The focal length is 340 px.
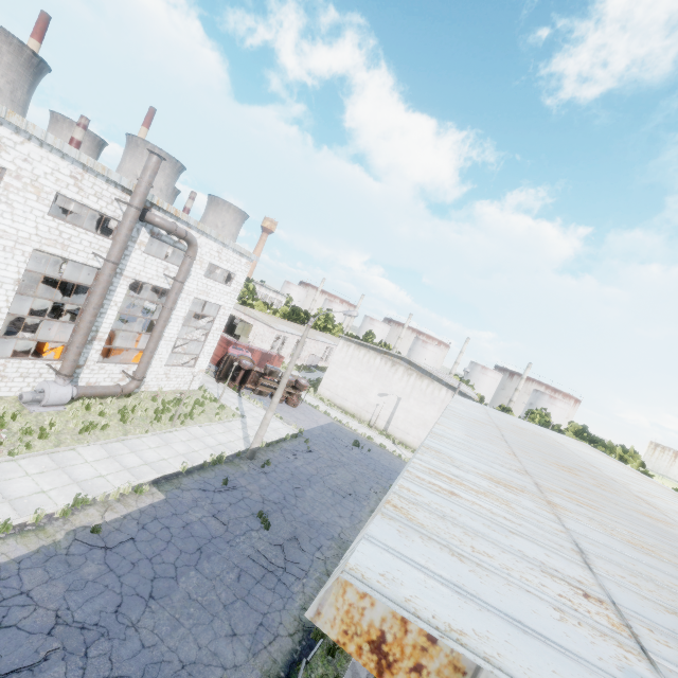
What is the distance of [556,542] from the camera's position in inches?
120

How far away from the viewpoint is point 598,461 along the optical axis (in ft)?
37.4

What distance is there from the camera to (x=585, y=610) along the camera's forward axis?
2.11 metres

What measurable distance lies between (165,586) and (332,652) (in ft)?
17.8

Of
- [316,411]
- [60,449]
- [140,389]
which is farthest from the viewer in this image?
[316,411]

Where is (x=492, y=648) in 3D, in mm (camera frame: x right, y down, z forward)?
(693, 1402, 1534)

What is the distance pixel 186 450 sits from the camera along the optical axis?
57.9 ft

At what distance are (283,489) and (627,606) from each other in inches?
697

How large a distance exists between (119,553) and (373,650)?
12572 millimetres

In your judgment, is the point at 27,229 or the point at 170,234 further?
the point at 170,234

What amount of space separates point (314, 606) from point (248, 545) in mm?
13845

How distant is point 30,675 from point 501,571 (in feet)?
34.6

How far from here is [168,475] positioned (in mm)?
15219

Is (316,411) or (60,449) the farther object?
(316,411)

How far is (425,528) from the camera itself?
2.45 meters

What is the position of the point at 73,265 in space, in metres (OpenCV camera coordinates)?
(-25.22, -7.00, 32.22)

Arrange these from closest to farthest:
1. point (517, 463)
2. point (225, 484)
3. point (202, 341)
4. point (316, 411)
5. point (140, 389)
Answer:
point (517, 463), point (225, 484), point (140, 389), point (202, 341), point (316, 411)

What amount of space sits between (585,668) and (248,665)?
35.9ft

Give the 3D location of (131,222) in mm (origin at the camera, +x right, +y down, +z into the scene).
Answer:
(-9713, -5440, 15898)

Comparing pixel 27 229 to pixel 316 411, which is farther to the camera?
pixel 316 411

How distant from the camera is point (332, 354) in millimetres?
68062

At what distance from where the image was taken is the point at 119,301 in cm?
1825

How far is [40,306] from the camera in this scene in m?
27.4
